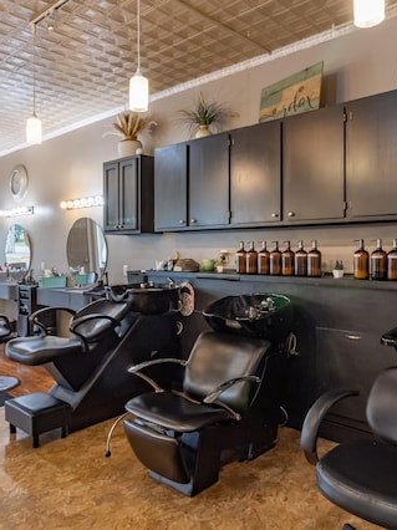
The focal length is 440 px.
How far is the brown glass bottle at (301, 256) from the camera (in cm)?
336.5
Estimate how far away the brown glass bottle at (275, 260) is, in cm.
347.5
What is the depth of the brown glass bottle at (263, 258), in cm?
354.9
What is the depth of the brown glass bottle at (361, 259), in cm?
297.5
